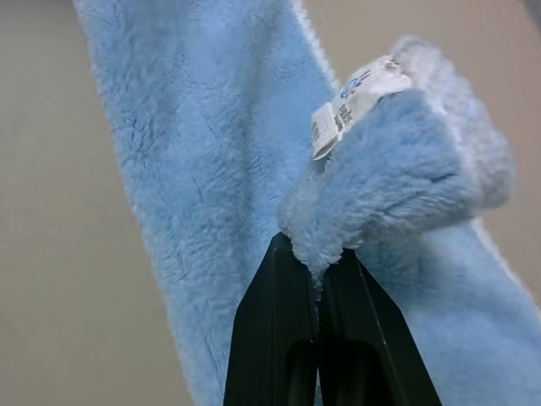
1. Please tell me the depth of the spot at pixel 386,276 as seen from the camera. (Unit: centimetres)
Its depth is about 9.9 centimetres.
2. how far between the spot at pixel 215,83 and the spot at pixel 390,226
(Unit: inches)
Just about 2.7 inches.
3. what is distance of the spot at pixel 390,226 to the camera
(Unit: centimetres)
I'd say 6.5 centimetres.
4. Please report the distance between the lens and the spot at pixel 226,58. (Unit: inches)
The camera is 4.3 inches from the spot at pixel 226,58.
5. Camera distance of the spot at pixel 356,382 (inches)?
I'd estimate 2.4 inches.
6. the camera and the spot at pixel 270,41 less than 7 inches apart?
yep
